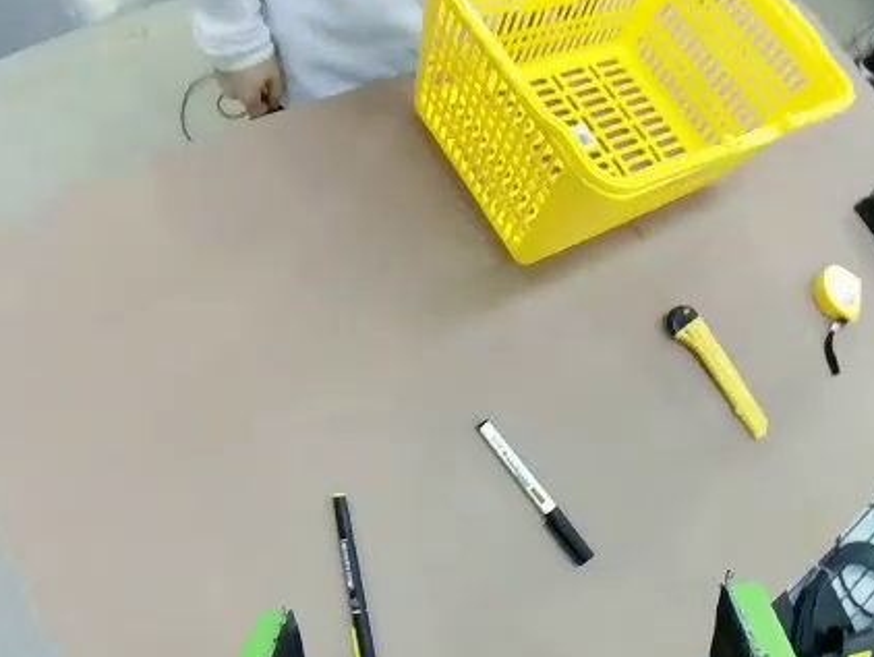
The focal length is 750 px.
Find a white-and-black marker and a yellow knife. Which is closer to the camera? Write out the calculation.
White-and-black marker: pixel (554, 517), depth ≈ 57.4 cm
Yellow knife: pixel (688, 326), depth ≈ 66.3 cm
Comparison: 57.4 < 66.3
Answer: white-and-black marker
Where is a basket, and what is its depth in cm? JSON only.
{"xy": [609, 56], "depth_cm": 75.6}
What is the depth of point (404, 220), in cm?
62.7
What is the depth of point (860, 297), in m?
0.772
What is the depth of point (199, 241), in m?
0.569
